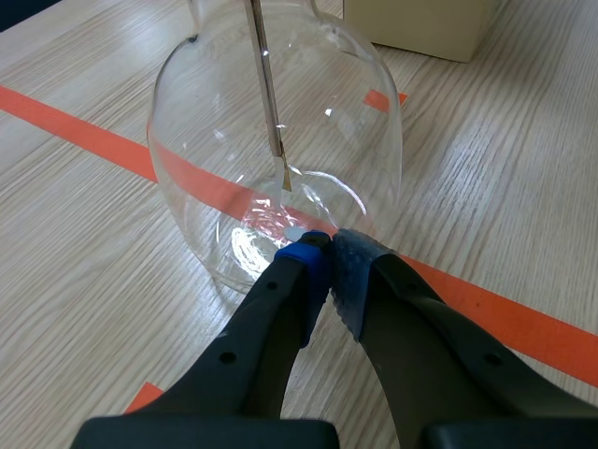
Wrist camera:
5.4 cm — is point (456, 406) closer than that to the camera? No.
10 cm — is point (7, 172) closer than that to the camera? No.
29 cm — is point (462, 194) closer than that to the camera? Yes.
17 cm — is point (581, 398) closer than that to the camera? Yes.
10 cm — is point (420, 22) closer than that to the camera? No.
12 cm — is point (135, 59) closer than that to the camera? No.
